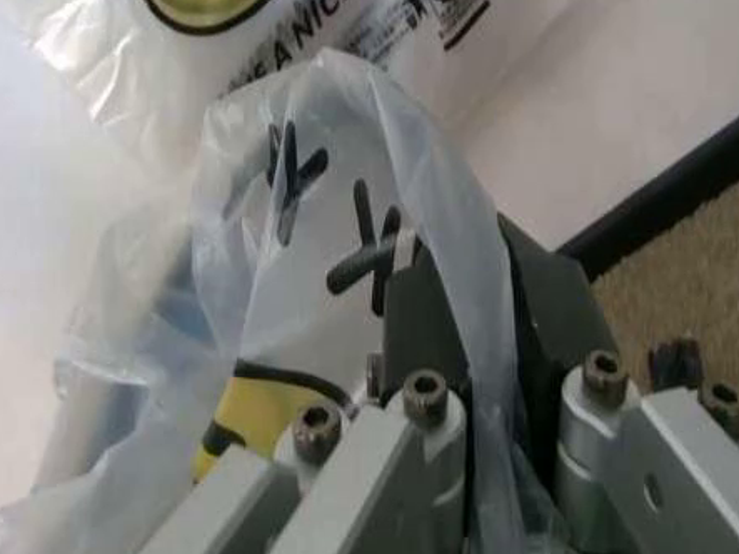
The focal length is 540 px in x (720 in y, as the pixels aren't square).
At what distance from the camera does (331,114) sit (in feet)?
0.464

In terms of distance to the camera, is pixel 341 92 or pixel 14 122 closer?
pixel 341 92

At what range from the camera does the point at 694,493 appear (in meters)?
0.064

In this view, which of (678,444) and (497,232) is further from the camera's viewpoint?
(497,232)

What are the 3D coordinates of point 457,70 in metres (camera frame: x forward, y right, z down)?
(0.371, 0.062, -0.108)

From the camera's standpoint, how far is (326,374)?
149 millimetres

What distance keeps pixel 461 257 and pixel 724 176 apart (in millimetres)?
456

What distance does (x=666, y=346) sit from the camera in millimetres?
451

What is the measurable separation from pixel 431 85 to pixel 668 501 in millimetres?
333

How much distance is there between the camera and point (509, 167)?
457 mm

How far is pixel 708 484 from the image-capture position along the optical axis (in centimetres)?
6.2

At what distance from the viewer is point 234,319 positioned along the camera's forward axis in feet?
0.561

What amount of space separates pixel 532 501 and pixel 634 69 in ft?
1.257

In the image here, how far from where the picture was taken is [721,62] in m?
0.393

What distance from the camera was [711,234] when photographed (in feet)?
1.503

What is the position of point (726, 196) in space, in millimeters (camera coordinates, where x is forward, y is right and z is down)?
(457, 321, -54)

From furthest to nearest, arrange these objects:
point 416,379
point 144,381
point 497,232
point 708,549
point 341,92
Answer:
point 144,381
point 341,92
point 497,232
point 416,379
point 708,549

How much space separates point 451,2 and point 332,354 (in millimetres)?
254

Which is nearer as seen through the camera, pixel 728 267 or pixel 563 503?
pixel 563 503

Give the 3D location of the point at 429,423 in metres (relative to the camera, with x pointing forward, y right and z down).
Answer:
(0.086, 0.010, 0.017)

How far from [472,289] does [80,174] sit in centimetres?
45.2

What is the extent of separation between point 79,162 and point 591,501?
1.561ft

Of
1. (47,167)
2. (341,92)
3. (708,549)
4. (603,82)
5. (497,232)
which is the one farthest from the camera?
(47,167)
